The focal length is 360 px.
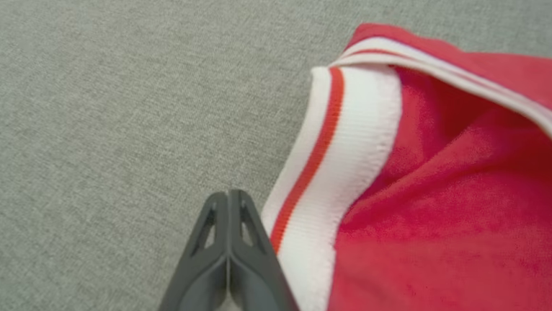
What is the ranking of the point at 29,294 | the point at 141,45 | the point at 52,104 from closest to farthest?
the point at 29,294, the point at 52,104, the point at 141,45

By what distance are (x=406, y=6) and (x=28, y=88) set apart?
7.81 inches

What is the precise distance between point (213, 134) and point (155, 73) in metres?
0.052

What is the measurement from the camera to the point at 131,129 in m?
0.146

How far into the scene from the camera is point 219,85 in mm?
159

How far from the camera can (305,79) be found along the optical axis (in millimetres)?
159

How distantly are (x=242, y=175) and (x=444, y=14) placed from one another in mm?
130

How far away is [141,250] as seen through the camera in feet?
0.378

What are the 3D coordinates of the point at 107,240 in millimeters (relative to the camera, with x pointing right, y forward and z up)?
(-60, 118, -31)

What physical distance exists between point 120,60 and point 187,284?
14.6 centimetres

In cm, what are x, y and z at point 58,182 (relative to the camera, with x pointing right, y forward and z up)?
(-8.9, 13.3, -1.1)

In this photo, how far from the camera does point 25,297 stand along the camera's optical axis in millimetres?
109

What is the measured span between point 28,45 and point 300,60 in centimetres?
16.1

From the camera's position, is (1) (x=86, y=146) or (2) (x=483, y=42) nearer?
(1) (x=86, y=146)

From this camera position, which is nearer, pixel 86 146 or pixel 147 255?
pixel 147 255

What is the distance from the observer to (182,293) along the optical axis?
0.065 metres

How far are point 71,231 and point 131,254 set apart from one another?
2.8 centimetres

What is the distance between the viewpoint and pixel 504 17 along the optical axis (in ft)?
0.603

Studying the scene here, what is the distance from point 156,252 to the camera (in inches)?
4.52

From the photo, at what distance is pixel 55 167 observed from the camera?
0.138 m

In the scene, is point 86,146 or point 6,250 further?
point 86,146

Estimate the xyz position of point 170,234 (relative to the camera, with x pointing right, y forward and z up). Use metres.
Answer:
(-0.037, 0.118, -0.027)

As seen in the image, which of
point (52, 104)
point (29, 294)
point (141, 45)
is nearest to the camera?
point (29, 294)
